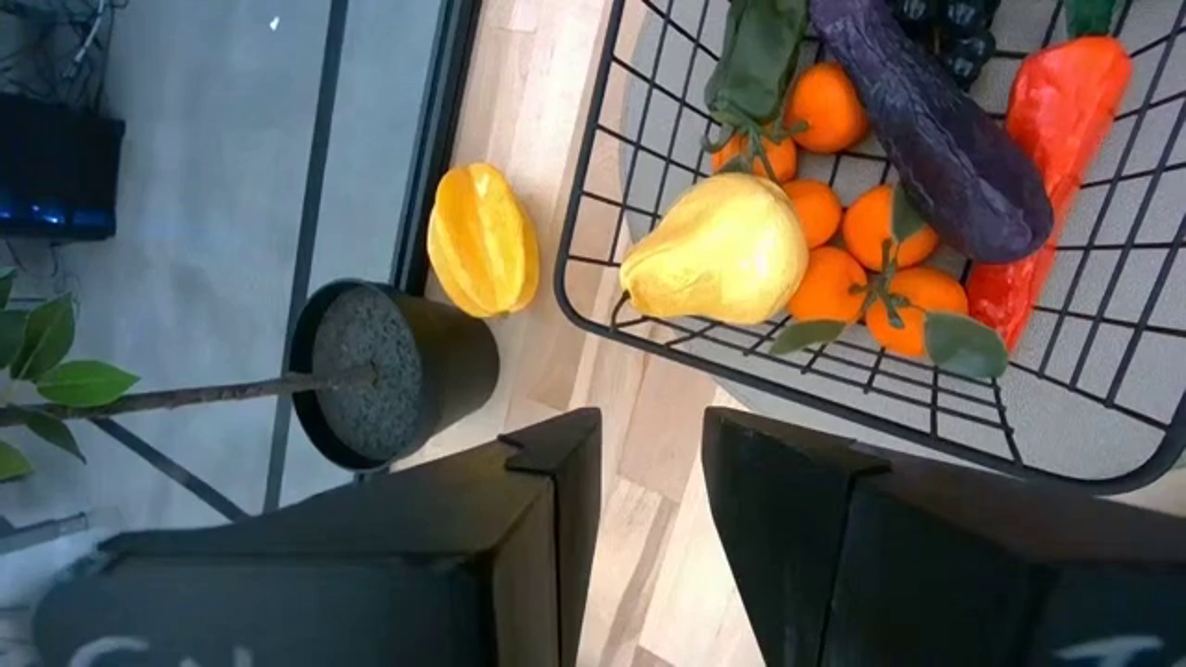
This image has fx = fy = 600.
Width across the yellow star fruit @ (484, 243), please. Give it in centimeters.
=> 7 cm
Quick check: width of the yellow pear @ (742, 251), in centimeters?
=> 8 cm
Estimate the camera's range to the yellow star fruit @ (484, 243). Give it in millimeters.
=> 410 mm
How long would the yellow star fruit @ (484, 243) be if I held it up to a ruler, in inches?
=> 4 in
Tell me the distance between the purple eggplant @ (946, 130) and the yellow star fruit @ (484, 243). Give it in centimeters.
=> 28 cm
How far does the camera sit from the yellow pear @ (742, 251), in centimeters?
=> 28 cm
